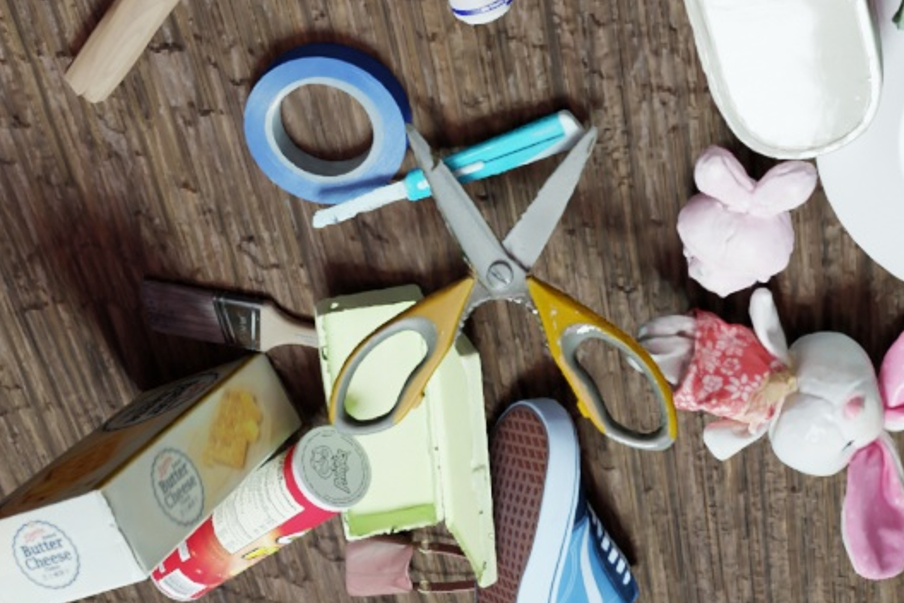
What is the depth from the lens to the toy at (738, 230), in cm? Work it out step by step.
Edge pixels: (773, 165), (731, 294)
True size parallel to the image plane: about 7.2 cm
Size in the image = sqrt((773 - 731)^2 + (294 - 165)^2) = 136 px
Focal length: about 1570 px
Depth = focal length * true size / size in the image = 1570 * 7.2 / 136 = 83.1 cm
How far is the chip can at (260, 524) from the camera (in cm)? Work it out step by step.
Edge pixels: (151, 580), (365, 451)
True size parallel to the image plane: about 16.1 cm
Size in the image = sqrt((365 - 151)^2 + (580 - 451)^2) = 250 px
Depth = focal length * true size / size in the image = 1570 * 16.1 / 250 = 101.1 cm
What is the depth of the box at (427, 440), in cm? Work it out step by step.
Edge pixels: (429, 297), (467, 562)
True size parallel to the image plane: about 16.5 cm
Size in the image = sqrt((467 - 429)^2 + (562 - 297)^2) = 268 px
Depth = focal length * true size / size in the image = 1570 * 16.5 / 268 = 96.7 cm
